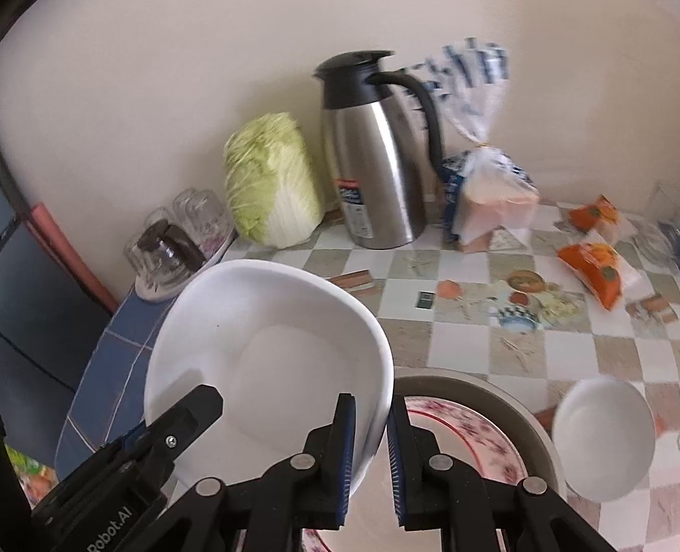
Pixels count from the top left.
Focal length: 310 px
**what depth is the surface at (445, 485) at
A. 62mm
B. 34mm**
A

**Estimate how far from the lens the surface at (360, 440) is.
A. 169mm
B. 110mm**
B

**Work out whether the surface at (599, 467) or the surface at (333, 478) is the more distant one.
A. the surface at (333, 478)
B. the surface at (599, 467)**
B

